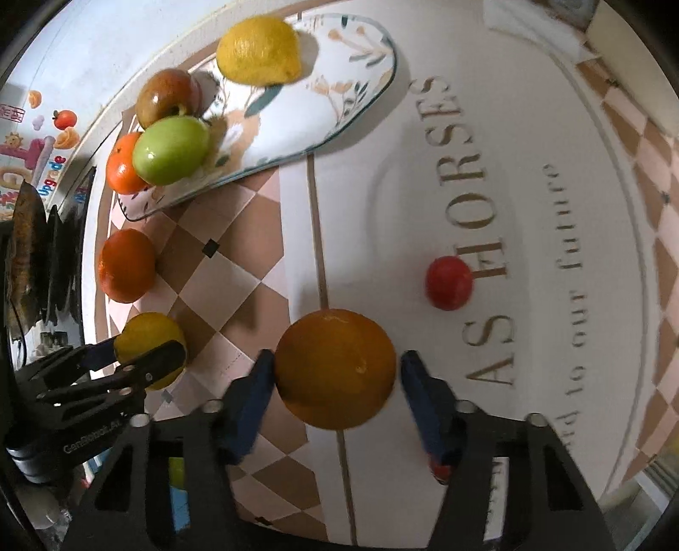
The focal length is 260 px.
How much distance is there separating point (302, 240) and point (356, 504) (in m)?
0.19

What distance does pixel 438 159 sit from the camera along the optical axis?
13.1 centimetres

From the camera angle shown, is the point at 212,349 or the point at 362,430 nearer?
the point at 362,430

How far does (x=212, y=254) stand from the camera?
6.86 inches

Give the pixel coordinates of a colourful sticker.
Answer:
(33, 148)

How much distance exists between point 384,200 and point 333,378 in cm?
9.8

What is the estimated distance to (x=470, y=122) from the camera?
12.4cm

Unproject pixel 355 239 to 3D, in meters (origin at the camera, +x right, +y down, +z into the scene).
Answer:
(0.010, -0.027, 0.144)

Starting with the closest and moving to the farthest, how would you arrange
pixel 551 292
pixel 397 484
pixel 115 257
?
1. pixel 551 292
2. pixel 397 484
3. pixel 115 257

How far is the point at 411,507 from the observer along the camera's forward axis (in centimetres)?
12.7

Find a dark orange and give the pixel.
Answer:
(335, 368)

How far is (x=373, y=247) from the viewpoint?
14.1 cm

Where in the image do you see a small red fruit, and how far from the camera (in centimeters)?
(448,282), 11.0 centimeters

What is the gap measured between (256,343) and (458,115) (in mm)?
197

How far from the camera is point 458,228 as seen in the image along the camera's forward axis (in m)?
0.13

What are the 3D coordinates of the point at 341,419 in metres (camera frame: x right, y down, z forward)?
(0.002, 0.055, 0.100)

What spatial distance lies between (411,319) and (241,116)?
194 millimetres

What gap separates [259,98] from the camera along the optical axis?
160 millimetres

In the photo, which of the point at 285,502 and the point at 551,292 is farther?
the point at 285,502

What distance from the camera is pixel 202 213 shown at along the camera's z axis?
17.9cm
